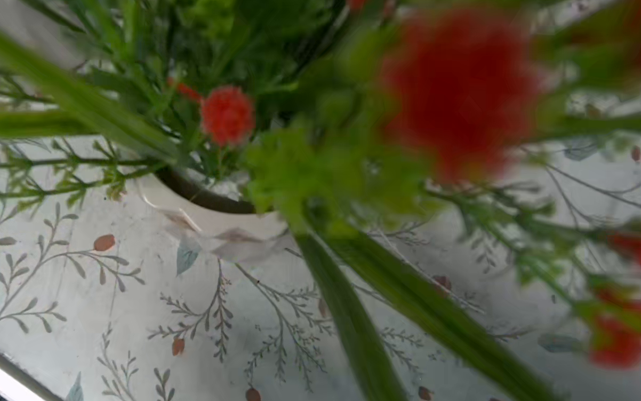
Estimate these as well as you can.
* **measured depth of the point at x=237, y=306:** 6.9 inches
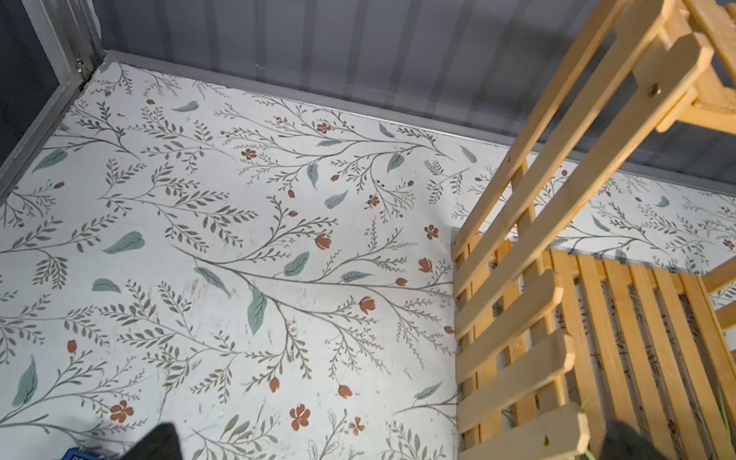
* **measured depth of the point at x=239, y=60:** 20.9 inches
